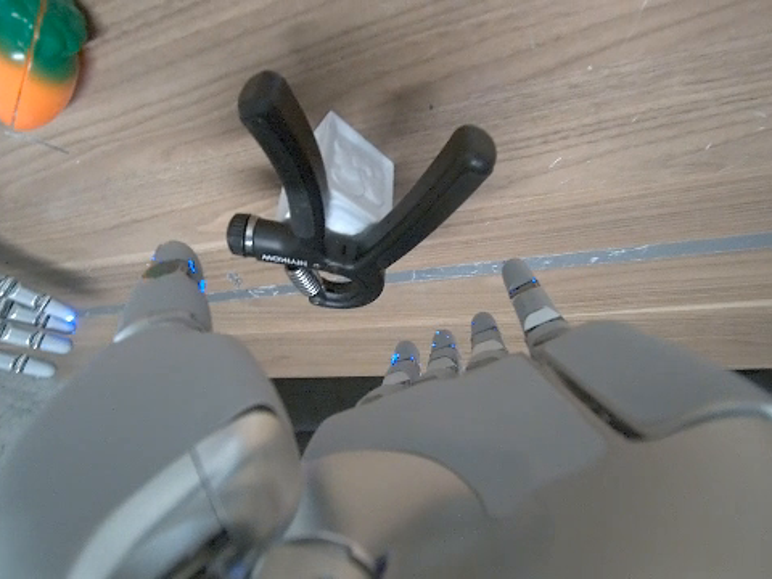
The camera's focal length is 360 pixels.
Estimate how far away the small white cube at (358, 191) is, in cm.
20.6
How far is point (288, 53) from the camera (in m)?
0.182
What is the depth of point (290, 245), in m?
0.189
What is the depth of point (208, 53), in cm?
18.6
